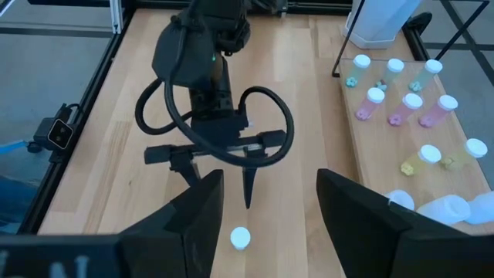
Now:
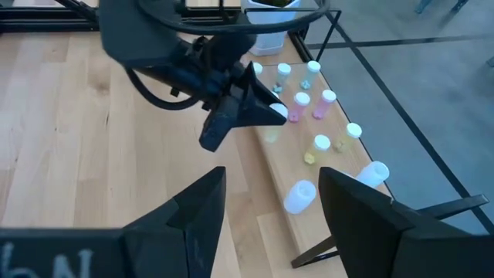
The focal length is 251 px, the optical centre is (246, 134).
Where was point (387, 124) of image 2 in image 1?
out of view
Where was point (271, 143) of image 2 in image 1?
[363, 142]
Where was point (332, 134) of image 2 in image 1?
[443, 147]
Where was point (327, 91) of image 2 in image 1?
[446, 97]
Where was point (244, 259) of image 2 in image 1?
[314, 254]
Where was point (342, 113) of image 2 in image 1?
[458, 125]
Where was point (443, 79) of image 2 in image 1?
out of view
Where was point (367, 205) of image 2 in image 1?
on the gripper
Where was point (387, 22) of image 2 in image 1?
out of view
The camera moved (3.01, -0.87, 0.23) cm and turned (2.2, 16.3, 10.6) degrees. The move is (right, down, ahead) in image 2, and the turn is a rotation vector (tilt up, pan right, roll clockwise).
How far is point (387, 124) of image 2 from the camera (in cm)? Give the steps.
Same point in image 1: out of view, so can't triangulate
Estimated depth: about 178.0 cm
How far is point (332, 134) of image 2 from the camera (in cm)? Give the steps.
Same point in image 1: (443, 147)
Lens distortion: small
With the camera's turn undone = (443, 147) rotated by (-2.2, -16.3, -10.6) degrees = (347, 129)
Parallax in x = 347 - 332 = 15 px
Pixels from centre = 347 - 246 = 101 px
Depth = (focal length * move right - pixels from centre * move ahead) / parallax = (251 * 3.01 - 101 * 0.23) / 15 = (755.51 - 23.23) / 15 = 732.28 / 15 = 48.8 cm
